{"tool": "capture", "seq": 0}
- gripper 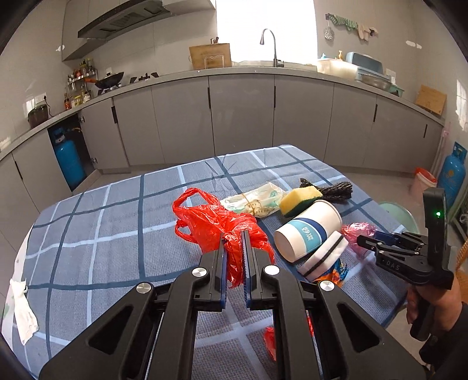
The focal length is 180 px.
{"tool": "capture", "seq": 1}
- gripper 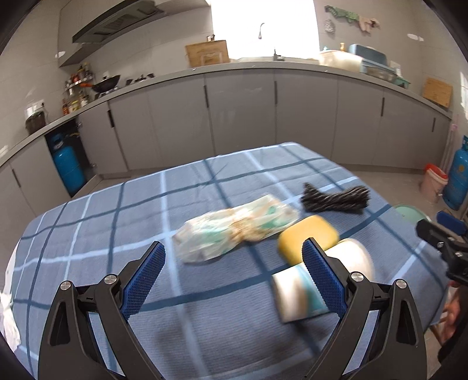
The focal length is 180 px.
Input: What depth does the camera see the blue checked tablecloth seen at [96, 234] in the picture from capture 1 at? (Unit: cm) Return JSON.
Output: {"estimate_cm": 25.8}
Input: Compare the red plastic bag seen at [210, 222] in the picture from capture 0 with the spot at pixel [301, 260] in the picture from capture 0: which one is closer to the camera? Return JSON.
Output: {"estimate": "red plastic bag seen at [210, 222] in the picture from capture 0"}
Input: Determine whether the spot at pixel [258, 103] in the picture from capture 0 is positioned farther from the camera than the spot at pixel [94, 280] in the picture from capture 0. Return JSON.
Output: {"estimate": true}
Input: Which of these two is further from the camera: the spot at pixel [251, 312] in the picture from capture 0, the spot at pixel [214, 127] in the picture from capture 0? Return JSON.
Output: {"estimate": "spot at pixel [214, 127] in the picture from capture 0"}
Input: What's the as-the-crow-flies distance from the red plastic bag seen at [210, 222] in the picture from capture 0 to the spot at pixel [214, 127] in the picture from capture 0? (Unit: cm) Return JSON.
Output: {"estimate_cm": 117.6}
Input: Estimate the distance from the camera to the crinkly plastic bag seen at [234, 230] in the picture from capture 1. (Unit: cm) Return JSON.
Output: {"estimate_cm": 21.2}
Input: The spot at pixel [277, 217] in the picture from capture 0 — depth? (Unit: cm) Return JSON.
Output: {"estimate_cm": 31.4}
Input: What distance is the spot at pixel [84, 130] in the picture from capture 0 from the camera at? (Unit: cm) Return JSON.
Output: {"estimate_cm": 122.8}
